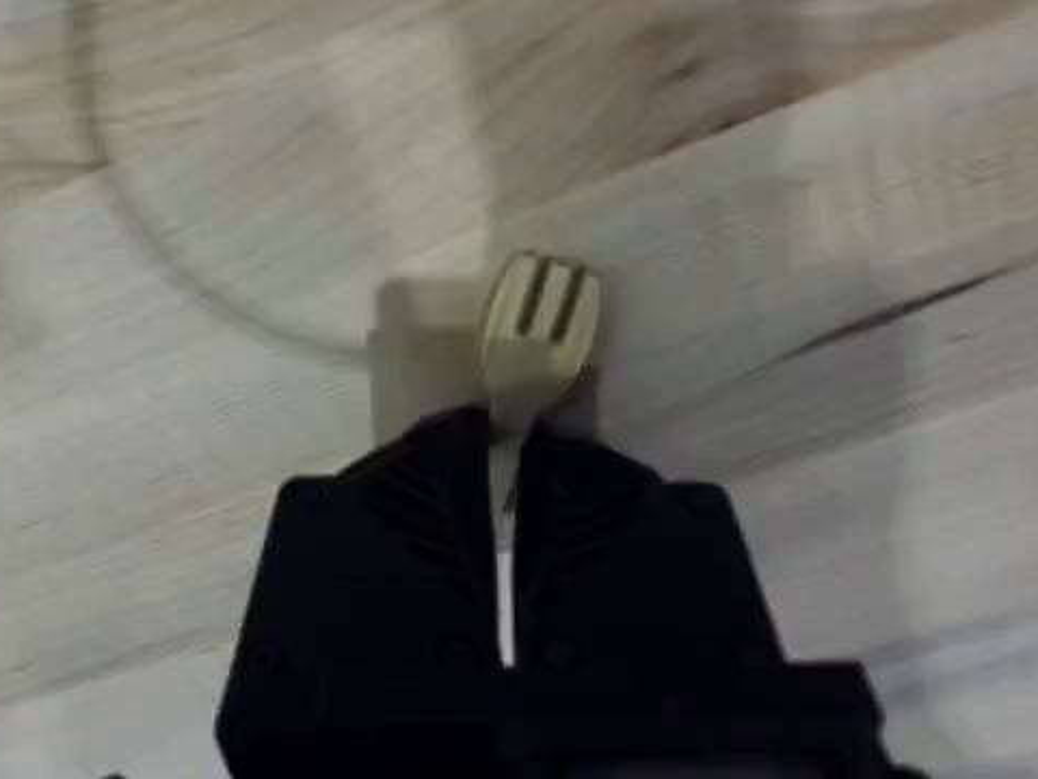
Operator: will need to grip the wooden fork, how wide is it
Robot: 28 mm, roughly.
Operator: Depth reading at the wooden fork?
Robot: The camera is 188 mm from the wooden fork.
